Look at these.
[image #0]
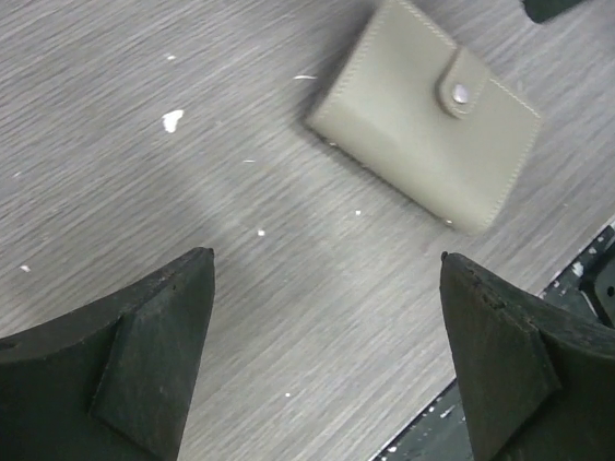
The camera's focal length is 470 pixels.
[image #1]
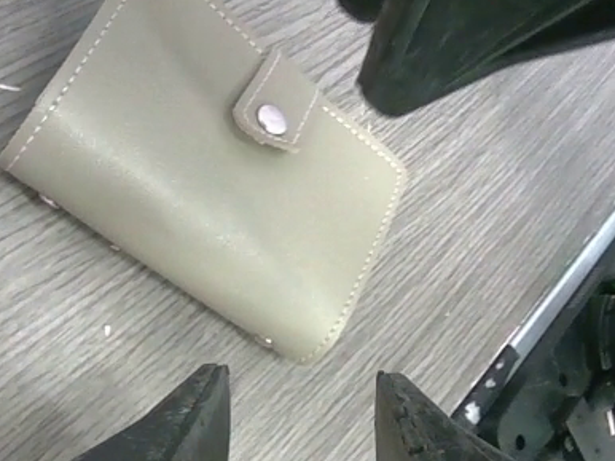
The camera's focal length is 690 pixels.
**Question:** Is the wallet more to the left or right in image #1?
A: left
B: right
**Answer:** A

